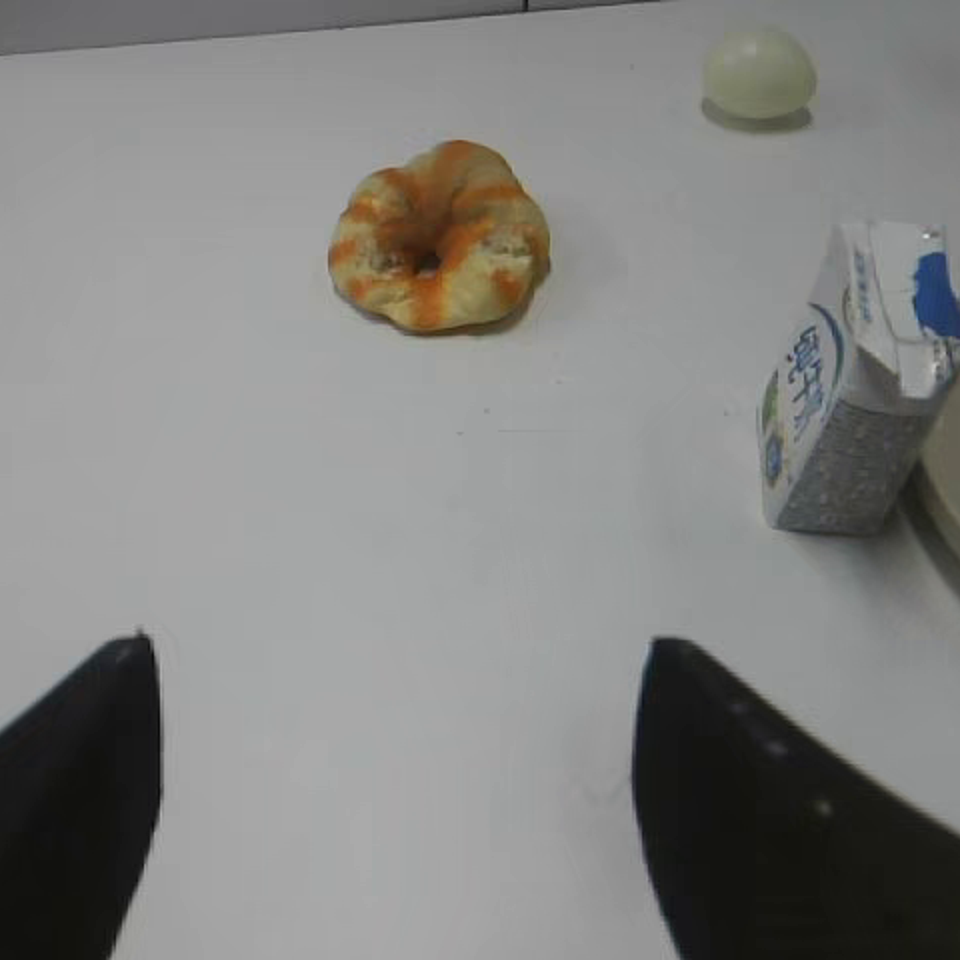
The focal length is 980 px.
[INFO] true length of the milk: 11.5cm.
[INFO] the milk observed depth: 29.2cm.
